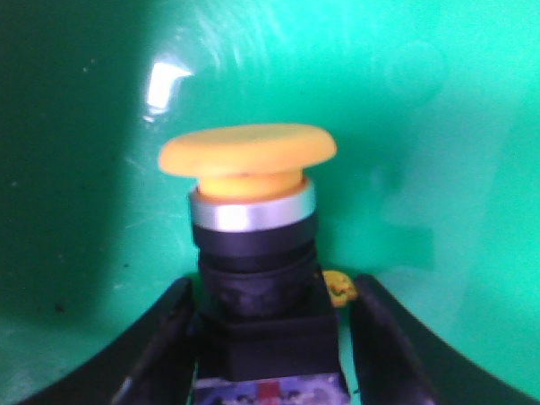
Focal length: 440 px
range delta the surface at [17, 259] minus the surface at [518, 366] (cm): -2.3
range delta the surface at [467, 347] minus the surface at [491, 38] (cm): 2.3
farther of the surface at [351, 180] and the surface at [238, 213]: surface at [351, 180]
